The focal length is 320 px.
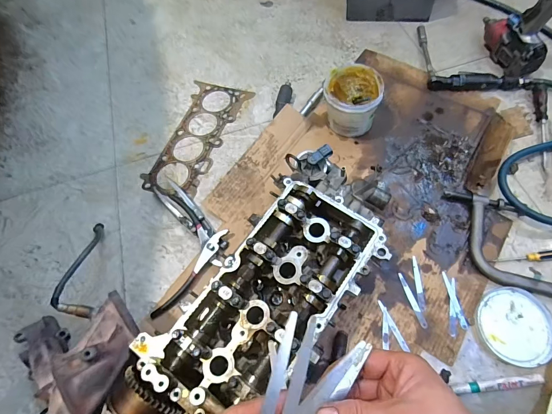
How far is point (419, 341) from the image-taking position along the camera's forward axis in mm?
505

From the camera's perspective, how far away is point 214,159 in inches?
29.11

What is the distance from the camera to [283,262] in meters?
0.47

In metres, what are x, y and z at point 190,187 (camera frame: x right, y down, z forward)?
(-0.181, -0.041, 0.714)

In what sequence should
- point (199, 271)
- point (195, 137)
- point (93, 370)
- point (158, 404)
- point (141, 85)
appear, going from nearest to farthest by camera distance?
point (158, 404), point (93, 370), point (199, 271), point (195, 137), point (141, 85)

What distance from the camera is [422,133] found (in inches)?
27.01

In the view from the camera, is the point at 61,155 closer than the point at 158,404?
No

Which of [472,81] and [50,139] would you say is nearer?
[472,81]

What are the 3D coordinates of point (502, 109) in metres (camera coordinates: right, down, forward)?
(0.521, -0.225, 0.682)

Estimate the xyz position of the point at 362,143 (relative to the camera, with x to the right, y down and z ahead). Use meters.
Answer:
(0.193, -0.139, 0.689)

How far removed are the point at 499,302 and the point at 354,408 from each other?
43.7cm

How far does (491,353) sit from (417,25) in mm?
806

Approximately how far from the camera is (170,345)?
1.453 ft

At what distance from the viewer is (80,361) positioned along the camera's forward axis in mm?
457

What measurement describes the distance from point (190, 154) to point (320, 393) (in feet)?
2.04

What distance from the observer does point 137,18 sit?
1.05 meters

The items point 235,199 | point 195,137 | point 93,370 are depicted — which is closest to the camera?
point 93,370

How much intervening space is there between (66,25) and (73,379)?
3.512ft

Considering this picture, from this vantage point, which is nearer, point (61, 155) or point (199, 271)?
point (199, 271)

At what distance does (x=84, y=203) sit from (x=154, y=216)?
0.548 ft

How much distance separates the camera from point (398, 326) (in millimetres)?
520

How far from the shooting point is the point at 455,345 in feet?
1.62

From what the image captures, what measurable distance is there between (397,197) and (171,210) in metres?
0.46
